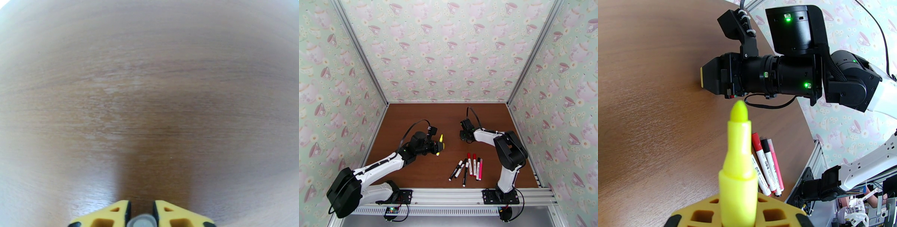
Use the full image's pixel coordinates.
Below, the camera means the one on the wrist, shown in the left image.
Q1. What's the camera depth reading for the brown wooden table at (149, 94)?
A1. Approx. 10.0 centimetres

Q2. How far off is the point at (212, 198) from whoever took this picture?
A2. Approx. 9.4 centimetres

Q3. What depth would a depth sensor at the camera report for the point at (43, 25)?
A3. Approx. 11.4 centimetres

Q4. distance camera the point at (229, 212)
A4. Approx. 9.2 centimetres

